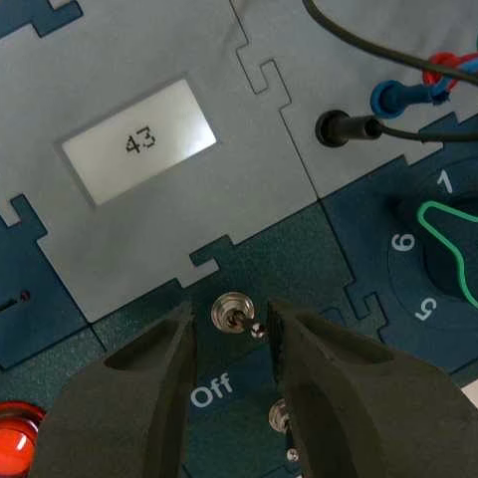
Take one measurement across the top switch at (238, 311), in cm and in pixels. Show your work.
Actual size: about 1.6 cm
Endpoints: (235, 333), (242, 293)
Apparent size = sqrt((242 - 235)^2 + (333 - 293)^2) = 41 px
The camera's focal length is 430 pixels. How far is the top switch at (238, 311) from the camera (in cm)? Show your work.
Depth = focal length * actual size / apparent size = 430 * 1.6 / 41 = 16.8 cm
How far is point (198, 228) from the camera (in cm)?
16.0
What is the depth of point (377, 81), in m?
0.157
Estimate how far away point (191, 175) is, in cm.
15.6
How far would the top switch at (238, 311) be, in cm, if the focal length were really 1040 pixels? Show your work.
Depth = focal length * actual size / apparent size = 1040 * 1.6 / 41 = 40.6 cm
